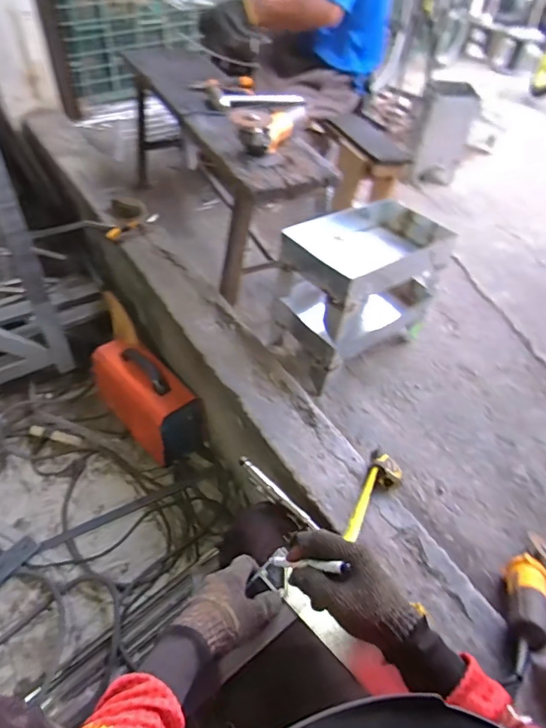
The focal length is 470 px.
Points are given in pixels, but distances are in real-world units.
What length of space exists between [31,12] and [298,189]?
1.289 m

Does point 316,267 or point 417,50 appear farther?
point 417,50

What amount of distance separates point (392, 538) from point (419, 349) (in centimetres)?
62.0

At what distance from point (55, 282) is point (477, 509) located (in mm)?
1322

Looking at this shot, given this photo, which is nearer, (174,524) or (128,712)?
(128,712)

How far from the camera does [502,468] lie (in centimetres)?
107.5

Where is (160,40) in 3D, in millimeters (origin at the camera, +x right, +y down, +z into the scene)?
(-473, -1358, 1991)

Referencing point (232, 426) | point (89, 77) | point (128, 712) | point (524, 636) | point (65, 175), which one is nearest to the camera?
point (128, 712)

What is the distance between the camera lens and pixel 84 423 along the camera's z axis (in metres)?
1.332

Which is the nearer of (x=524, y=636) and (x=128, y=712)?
(x=128, y=712)

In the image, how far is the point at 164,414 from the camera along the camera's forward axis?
1.167 metres

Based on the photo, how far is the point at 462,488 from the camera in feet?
3.359

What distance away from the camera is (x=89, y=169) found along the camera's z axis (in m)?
1.514

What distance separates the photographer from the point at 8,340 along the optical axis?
1214 mm

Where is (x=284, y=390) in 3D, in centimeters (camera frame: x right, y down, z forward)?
(2.5, 5.8, 102.7)

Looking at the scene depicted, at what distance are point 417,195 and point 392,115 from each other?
0.616 meters

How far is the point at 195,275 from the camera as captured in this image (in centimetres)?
124.2

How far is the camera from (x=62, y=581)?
1068mm

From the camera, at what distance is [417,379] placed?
1225mm

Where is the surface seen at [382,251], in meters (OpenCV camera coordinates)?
(0.270, -0.277, 1.168)

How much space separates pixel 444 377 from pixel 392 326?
0.191 m

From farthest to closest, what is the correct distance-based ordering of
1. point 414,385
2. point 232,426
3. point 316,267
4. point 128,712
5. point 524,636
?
point 414,385, point 232,426, point 316,267, point 524,636, point 128,712

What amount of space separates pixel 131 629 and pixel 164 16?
218.7cm
